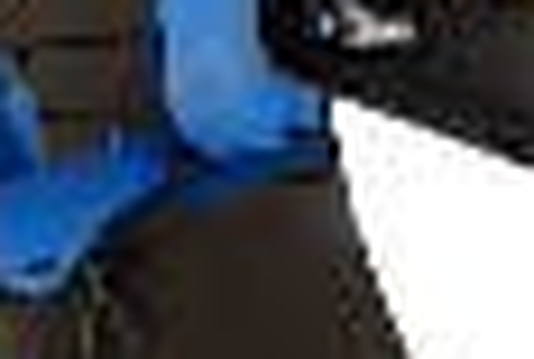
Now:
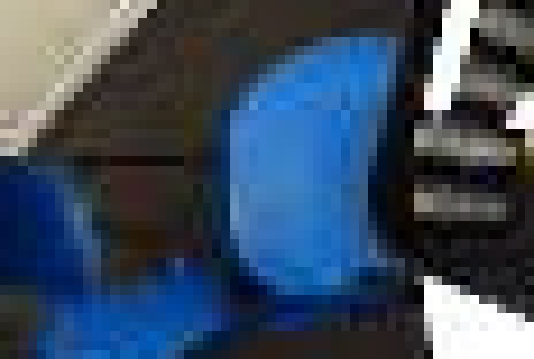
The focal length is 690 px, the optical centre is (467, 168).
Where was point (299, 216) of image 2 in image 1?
[230, 78]
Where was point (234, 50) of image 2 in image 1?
out of view
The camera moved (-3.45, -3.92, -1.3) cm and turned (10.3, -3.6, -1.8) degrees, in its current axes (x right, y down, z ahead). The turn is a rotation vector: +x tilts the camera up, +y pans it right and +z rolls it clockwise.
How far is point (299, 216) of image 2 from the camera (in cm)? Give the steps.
Same point in image 1: (230, 78)
Lens distortion: too large to triangulate
Depth by eye: about 115.9 cm
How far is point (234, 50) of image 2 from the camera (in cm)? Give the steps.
Same point in image 1: out of view, so can't triangulate
Depth by eye: about 224.4 cm
